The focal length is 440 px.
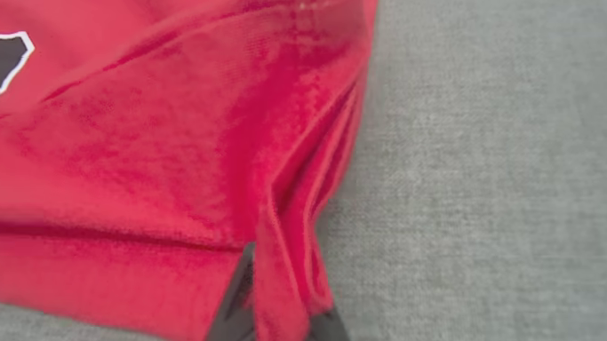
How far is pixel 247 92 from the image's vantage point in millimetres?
103

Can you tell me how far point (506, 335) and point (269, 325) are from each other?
0.047 m

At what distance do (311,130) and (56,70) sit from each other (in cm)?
10.1

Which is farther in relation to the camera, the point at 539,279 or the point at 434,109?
the point at 434,109

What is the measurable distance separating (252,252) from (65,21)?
13.2 cm

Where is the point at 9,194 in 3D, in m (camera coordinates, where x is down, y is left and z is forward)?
(0.006, 0.081, 0.114)

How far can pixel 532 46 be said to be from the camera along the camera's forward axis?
5.02 inches

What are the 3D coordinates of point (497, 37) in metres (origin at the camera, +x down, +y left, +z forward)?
(-0.037, -0.054, 0.132)

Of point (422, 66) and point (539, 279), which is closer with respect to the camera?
point (539, 279)

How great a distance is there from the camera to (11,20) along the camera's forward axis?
176 millimetres

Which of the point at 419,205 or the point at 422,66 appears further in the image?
the point at 422,66

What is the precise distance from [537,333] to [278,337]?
0.050 m

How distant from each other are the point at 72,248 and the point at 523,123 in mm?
119

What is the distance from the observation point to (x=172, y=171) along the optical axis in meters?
0.107

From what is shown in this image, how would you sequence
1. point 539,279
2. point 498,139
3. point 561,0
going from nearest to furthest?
point 539,279, point 498,139, point 561,0

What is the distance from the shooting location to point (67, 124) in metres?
0.115

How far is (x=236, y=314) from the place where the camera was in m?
0.077

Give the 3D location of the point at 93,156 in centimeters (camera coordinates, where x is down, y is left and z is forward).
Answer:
(-0.4, 5.6, 11.3)

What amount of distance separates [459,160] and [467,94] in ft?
0.070

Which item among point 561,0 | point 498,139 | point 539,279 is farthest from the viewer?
point 561,0

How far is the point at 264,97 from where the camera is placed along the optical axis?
104mm

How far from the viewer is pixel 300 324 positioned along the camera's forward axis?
7.5 centimetres

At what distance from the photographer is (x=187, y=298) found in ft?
0.318
